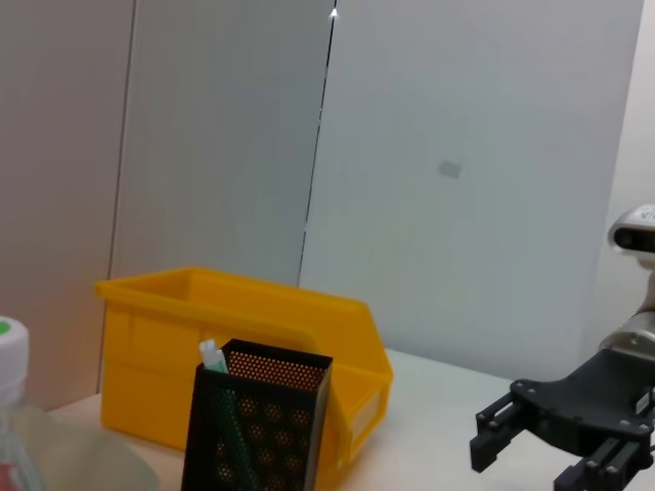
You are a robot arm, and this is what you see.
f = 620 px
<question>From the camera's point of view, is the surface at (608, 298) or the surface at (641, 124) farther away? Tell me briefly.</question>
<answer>That's the surface at (641, 124).</answer>
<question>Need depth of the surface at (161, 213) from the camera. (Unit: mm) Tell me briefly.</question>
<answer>Looks like 625 millimetres.</answer>
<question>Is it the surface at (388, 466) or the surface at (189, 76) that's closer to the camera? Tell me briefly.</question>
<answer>The surface at (388, 466), it seems.</answer>
